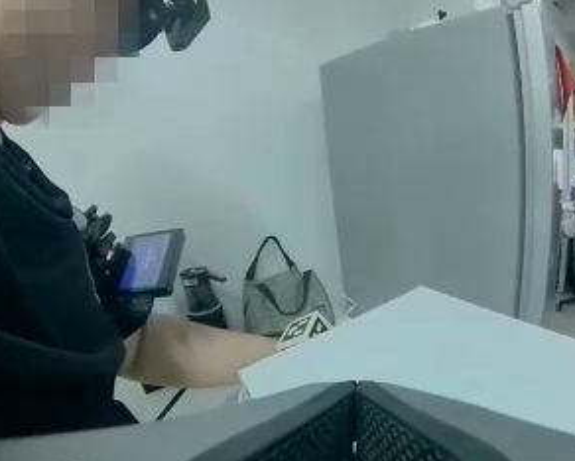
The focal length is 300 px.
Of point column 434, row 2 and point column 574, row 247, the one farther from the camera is point column 574, row 247.
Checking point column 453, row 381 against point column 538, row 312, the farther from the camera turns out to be point column 538, row 312.
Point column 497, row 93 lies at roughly 0.41 meters from the camera.
